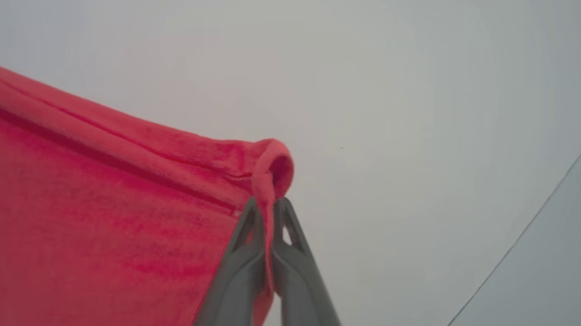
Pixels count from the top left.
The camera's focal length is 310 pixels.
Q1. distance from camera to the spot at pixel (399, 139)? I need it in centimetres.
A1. 38.1

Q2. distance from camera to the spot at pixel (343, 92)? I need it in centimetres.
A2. 38.0

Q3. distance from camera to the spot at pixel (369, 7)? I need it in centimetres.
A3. 37.2

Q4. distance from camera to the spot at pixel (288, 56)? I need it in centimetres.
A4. 37.4

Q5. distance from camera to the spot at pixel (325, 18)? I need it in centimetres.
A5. 37.2

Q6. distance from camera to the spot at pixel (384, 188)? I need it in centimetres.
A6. 38.3

